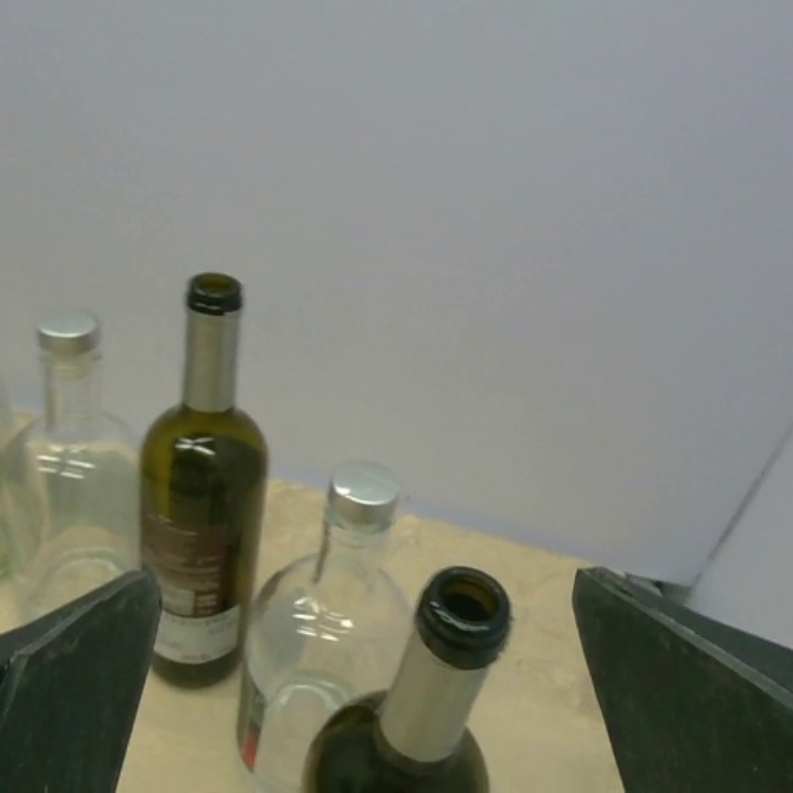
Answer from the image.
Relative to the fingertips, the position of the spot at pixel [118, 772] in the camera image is lower.
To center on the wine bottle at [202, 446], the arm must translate left.
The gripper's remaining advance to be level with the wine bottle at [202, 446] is 189 millimeters.
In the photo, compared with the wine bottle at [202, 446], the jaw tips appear lower.
